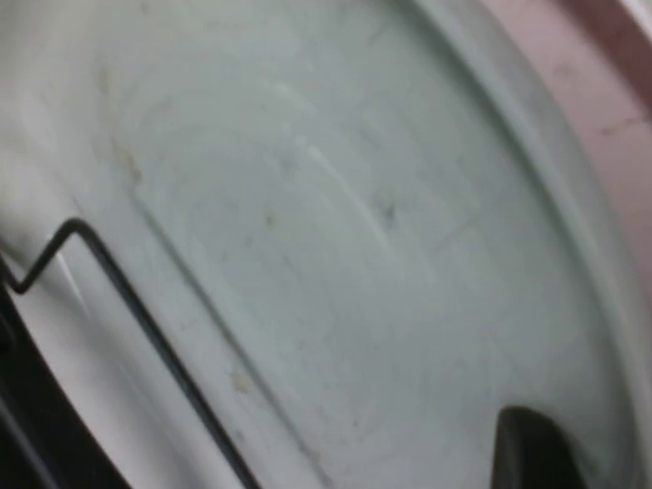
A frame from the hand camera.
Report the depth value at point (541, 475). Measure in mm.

91 mm

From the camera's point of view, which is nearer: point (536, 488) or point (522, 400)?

point (536, 488)

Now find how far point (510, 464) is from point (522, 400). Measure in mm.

31 mm

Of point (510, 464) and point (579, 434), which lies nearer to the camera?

point (510, 464)

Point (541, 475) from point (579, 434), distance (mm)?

38 mm

